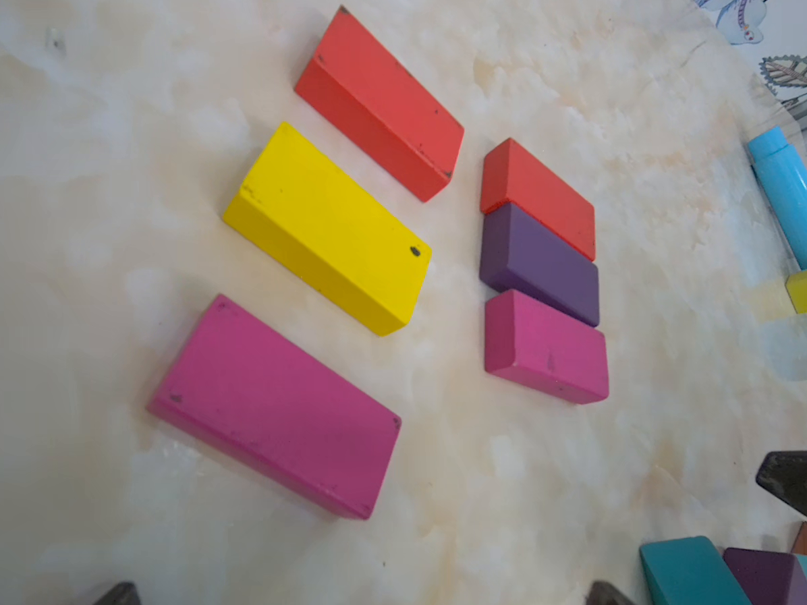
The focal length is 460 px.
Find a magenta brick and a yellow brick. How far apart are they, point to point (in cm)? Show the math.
Magenta brick: at (247, 393), depth ≈ 10.6 cm
Yellow brick: at (305, 214), depth ≈ 12.7 cm
Difference in the image plane ≈ 4.6 cm
Depth difference = 12.7 - 10.6 = 2.1 cm
Distance = sqrt(difference in the image plane^2 + depth difference^2) = sqrt(4.6^2 + 2.1^2) = 5.1 cm
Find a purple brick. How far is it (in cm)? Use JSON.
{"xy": [530, 261], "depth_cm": 17.9}
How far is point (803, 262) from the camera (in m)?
0.435
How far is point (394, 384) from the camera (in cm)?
14.9
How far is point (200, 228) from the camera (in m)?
0.124
